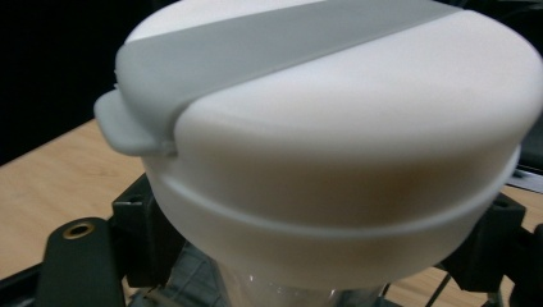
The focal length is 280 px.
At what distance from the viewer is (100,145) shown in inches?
16.85

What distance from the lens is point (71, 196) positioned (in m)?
0.340

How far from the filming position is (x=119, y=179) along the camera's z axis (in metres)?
0.364

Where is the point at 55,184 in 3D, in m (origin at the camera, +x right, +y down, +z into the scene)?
(-0.277, 0.041, 0.356)

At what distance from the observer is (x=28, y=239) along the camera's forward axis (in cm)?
28.9

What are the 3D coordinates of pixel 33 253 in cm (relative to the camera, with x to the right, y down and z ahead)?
(-23.6, 10.0, 27.5)

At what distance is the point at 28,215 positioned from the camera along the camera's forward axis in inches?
12.39

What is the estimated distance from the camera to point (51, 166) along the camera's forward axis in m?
0.384

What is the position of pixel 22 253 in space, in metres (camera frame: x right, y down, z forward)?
(-0.247, 0.100, 0.275)

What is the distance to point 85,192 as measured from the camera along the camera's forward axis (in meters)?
0.345

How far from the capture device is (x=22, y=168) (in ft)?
1.253

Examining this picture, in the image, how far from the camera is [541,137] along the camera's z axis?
406 millimetres
